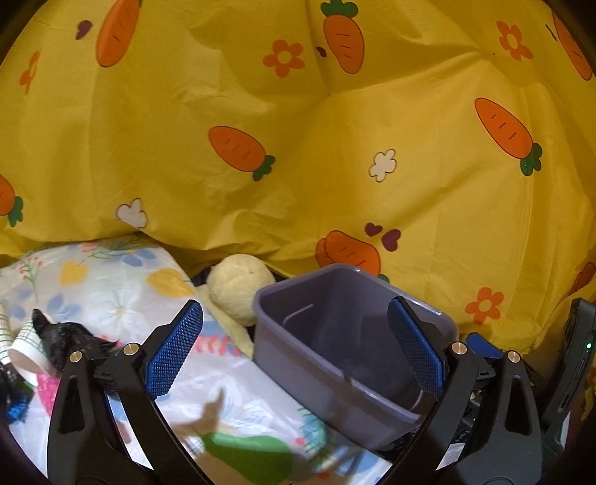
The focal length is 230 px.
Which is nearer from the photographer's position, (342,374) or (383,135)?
(342,374)

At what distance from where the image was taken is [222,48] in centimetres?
30.0

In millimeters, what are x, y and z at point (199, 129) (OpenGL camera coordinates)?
(-188, 216, -371)

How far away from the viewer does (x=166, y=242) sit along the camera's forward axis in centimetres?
39.0

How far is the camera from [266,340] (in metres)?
0.220

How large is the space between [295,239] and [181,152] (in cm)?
34.2

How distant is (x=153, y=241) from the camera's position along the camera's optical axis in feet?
1.246

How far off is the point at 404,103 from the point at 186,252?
0.543m

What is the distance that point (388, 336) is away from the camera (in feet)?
1.145

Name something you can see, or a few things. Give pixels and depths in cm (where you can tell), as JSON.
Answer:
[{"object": "flowered white sheet", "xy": [121, 284], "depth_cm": 25.9}, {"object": "grey bin", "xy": [298, 359], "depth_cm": 19.2}, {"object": "crumpled black bag", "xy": [62, 341]}, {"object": "tipped paper cup", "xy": [25, 346]}, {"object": "pale yellow plush ball", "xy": [239, 286], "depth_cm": 38.8}]

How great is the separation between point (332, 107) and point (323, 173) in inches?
6.34

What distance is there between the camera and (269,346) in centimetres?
21.9

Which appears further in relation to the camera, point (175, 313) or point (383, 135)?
point (383, 135)

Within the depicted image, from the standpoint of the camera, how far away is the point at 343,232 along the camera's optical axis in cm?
47.3

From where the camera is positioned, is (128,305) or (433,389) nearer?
(433,389)

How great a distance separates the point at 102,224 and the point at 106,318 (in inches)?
6.40

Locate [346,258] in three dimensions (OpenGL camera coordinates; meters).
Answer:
(0.110, -0.037, -0.516)

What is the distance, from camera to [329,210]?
0.503 meters
